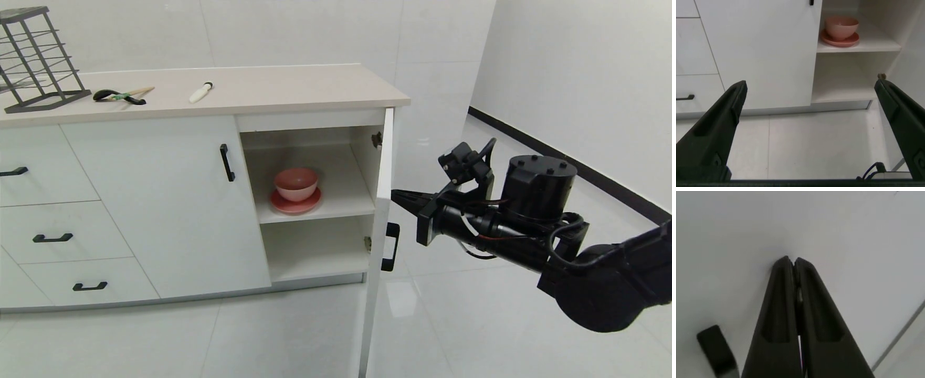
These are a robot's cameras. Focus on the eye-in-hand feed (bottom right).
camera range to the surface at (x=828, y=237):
13.7cm
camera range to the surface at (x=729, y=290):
11.5cm
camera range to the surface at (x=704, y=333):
12.0cm
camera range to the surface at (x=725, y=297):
11.6cm
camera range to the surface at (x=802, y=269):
11.3cm
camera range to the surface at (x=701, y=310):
11.2cm
